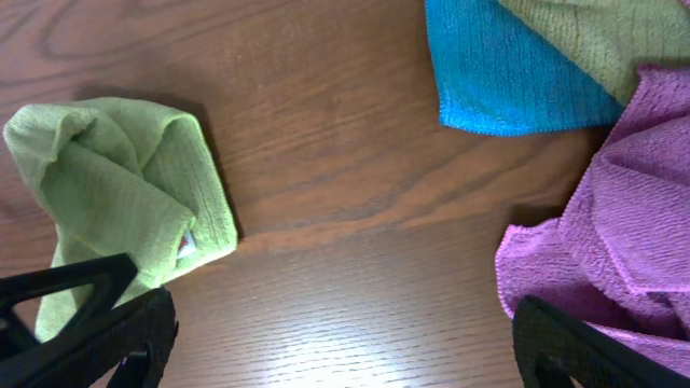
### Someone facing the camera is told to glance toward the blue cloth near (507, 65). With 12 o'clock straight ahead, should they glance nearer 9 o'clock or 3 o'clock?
9 o'clock

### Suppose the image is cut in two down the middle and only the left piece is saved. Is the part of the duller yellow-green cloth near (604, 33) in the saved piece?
no

